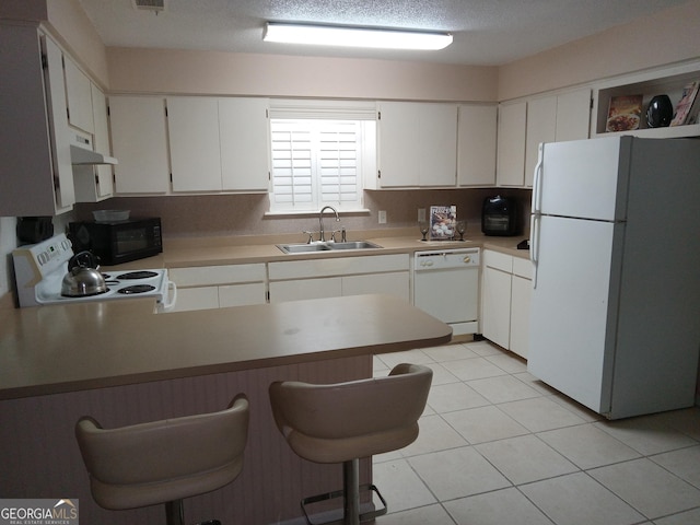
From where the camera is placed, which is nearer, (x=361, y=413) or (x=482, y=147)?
(x=361, y=413)

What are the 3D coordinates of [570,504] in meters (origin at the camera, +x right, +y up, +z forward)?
(1.00, -1.10, 2.25)

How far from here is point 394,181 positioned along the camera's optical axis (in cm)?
427

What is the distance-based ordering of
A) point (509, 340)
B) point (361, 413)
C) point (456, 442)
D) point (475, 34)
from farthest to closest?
1. point (509, 340)
2. point (475, 34)
3. point (456, 442)
4. point (361, 413)

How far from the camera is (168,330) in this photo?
1879 mm

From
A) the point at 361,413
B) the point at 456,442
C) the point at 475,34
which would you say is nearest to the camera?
the point at 361,413

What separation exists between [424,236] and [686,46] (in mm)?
2305

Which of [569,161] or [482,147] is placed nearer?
[569,161]

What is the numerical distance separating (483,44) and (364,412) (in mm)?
3118

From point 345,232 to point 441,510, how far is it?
2.66m

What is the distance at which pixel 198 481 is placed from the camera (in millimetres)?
1365

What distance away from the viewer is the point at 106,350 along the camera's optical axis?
168 cm

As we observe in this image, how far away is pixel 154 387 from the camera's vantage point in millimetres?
1788

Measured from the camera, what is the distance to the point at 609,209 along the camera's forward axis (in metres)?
2.76

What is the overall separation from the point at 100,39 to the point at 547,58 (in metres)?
3.23

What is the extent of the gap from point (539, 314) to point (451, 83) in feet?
7.07

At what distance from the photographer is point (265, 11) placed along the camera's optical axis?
2.83 m

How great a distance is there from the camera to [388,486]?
7.90 feet

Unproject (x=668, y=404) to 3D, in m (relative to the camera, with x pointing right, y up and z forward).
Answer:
(1.97, -0.88, 3.06)

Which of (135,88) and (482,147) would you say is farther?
(482,147)

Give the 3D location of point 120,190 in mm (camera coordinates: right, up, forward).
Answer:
(-1682, 526, 3631)

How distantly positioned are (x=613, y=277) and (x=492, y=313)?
4.90 ft

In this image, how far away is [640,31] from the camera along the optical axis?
3049mm
